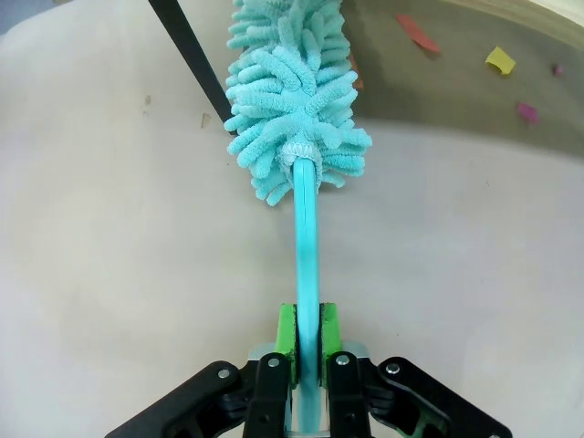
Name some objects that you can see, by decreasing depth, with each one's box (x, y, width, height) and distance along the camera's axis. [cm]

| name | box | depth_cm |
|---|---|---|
| red paper scrap | [395, 14, 46, 39] | 25.2 |
| yellow paper scrap | [485, 46, 31, 29] | 24.1 |
| red paper scrap | [517, 102, 22, 22] | 23.5 |

